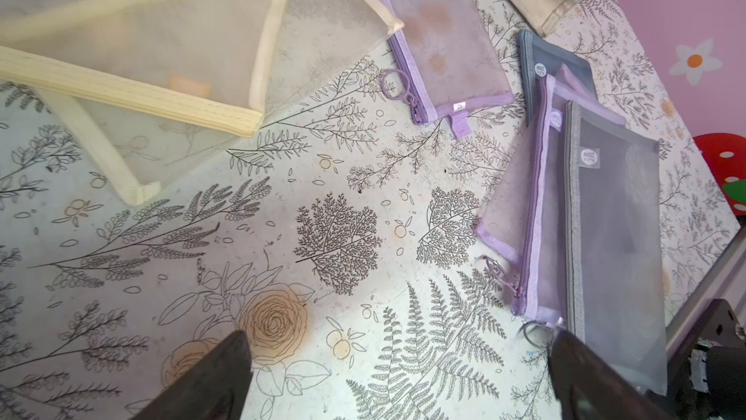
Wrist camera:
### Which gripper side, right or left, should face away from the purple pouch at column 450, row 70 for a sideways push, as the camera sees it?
Left

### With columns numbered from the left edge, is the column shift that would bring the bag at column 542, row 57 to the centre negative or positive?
Negative

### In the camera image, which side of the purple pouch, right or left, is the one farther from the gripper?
Right

